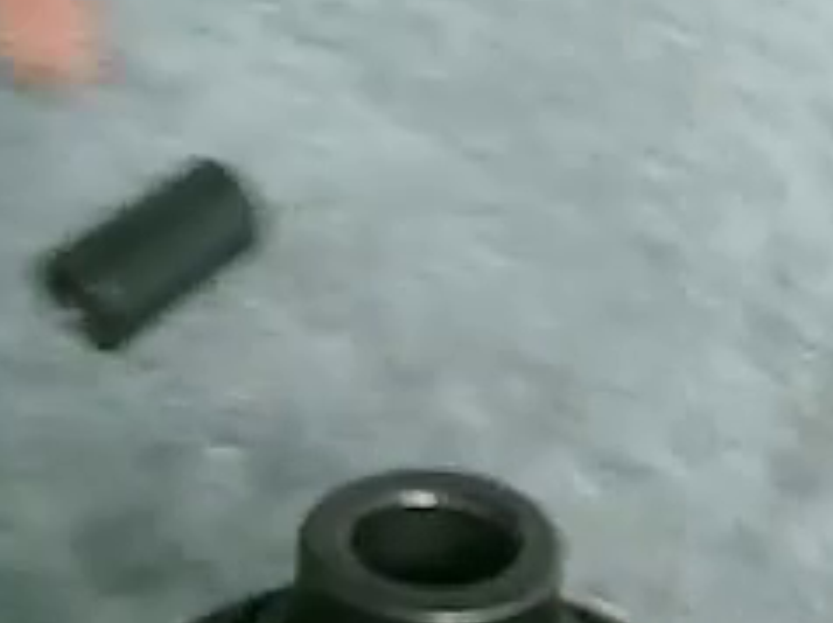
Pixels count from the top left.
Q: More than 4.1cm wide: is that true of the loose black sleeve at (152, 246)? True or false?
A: false
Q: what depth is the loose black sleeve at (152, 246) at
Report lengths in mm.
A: 238
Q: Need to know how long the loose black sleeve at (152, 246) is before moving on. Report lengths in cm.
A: 3
